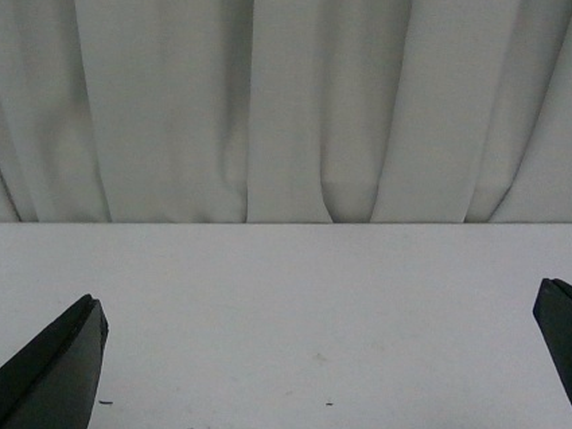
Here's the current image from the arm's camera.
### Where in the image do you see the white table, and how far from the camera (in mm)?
(307,293), 482 mm

